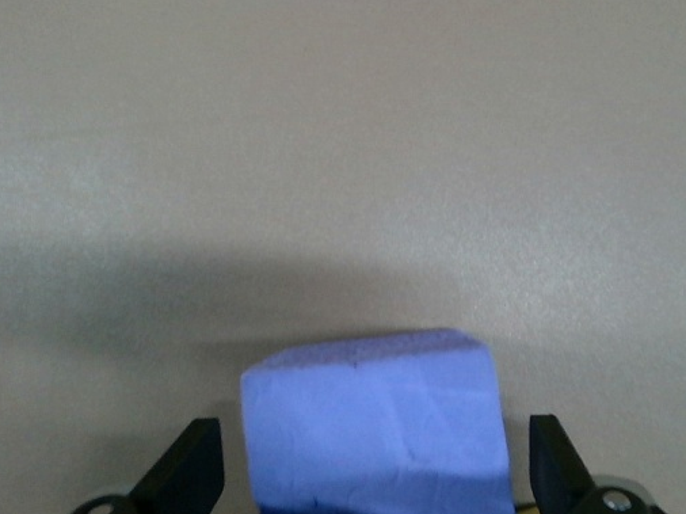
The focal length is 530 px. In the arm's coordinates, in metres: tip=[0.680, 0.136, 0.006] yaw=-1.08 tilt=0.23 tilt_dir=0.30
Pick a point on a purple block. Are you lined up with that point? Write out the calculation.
Purple block: pixel (374, 433)
Spot straight below the gripper: (376, 423)
Gap right in the picture: about 0.000 m
Gap up in the picture: about 0.011 m
Picture right, in the arm's axes = (cos(yaw), sin(yaw)) = (cos(-1.08), sin(-1.08)) = (0.471, -0.882)
Picture up, in the arm's axes = (-sin(yaw), cos(yaw)) = (0.882, 0.471)
Move = gap right * picture right + gap up * picture up = 0.000 * (0.471, -0.882) + 0.011 * (0.882, 0.471) = (0.010, 0.005) m
Target = tip + move = (0.680, 0.136) + (0.010, 0.005) = (0.690, 0.141) m
Distance to move = sqrt(0.010^2 + 0.005^2) = 0.011 m
Lined up (within 0.02 m)? 0.011 < 0.02, so yes
